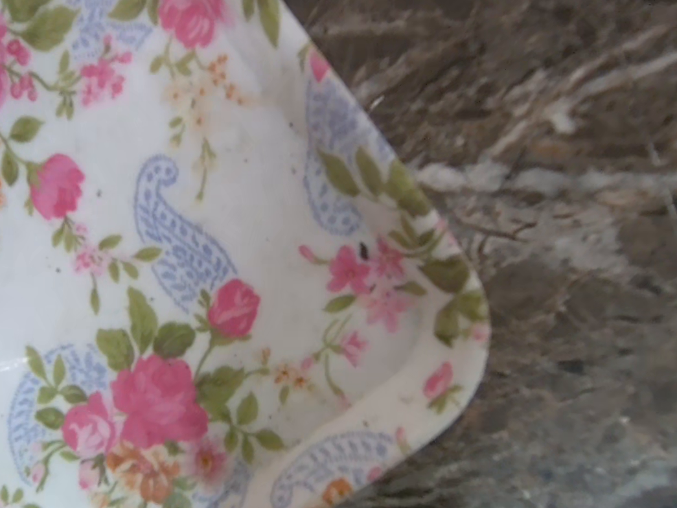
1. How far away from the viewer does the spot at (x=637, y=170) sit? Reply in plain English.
Relative to the camera, the spot at (x=637, y=170) sits at a depth of 10.1 centimeters.
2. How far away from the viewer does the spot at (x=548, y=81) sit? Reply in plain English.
Relative to the camera, the spot at (x=548, y=81) sits at a depth of 10.1 centimeters.
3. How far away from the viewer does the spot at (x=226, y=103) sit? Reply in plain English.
Relative to the camera, the spot at (x=226, y=103) sits at a depth of 10.0 centimeters.
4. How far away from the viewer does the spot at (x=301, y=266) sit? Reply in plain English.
Relative to the camera, the spot at (x=301, y=266) sits at a depth of 10.0 centimeters.
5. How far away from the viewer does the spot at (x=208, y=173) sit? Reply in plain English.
Relative to the camera, the spot at (x=208, y=173) sits at a depth of 10.0 centimeters.
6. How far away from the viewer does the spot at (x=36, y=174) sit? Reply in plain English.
Relative to the camera, the spot at (x=36, y=174) sits at a depth of 10.1 centimeters.
